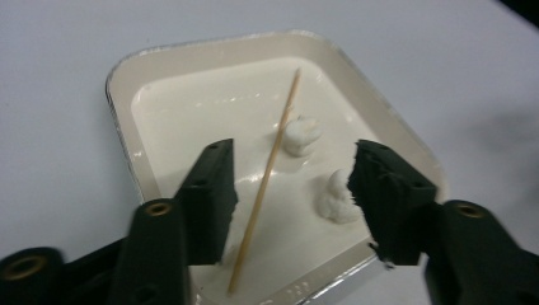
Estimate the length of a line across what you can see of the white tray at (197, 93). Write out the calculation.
Actual span ≈ 15.4 cm
Edge pixels: (215, 41), (342, 279)
Span in pixels = √((342 − 215)² + (279 − 41)²) = 270 px
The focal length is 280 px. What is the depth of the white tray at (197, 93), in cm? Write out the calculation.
Distance from the camera = focal length × actual span / span in pixels = 280 × 15.4 / 270 = 16.0 cm
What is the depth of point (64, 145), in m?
0.136
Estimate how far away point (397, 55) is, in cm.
24.3
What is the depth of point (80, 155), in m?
0.135
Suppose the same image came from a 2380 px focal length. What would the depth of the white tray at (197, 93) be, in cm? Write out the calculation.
Distance from the camera = focal length × actual span / span in pixels = 2380 × 15.4 / 270 = 135.7 cm
